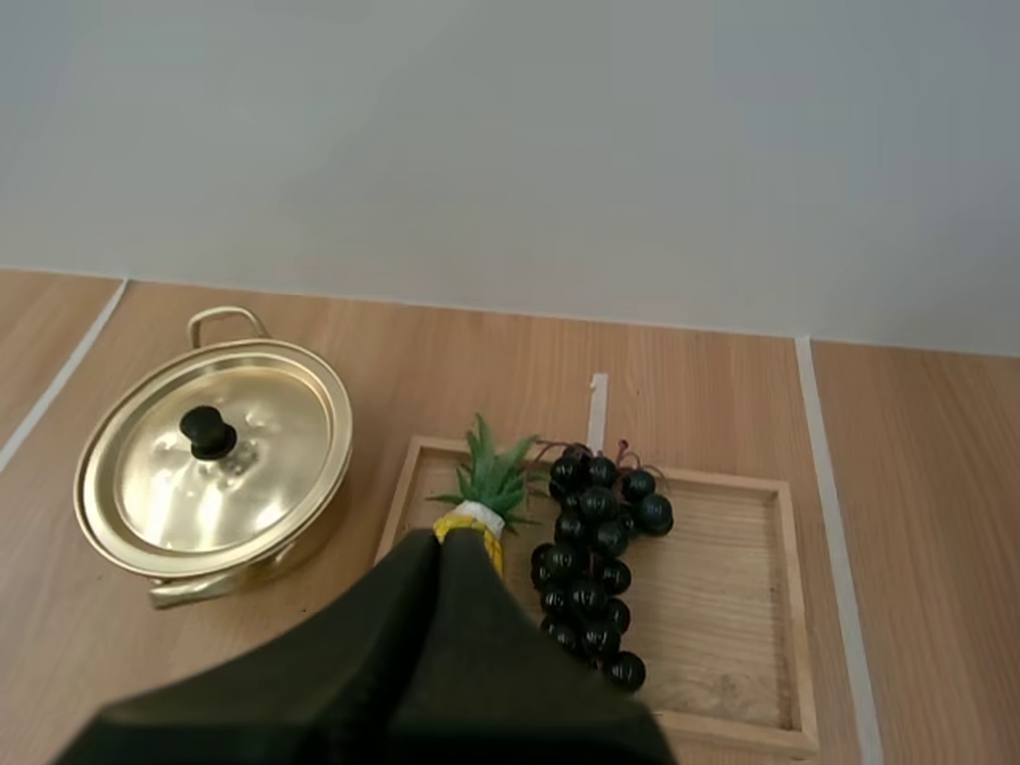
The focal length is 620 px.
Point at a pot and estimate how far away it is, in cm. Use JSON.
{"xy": [214, 453], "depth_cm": 37.0}
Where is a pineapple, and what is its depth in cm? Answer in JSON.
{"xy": [472, 507], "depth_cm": 37.0}
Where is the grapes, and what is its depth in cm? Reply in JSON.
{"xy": [592, 550], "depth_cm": 35.8}
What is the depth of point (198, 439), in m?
0.360
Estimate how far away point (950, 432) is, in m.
0.455
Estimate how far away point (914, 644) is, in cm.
36.9
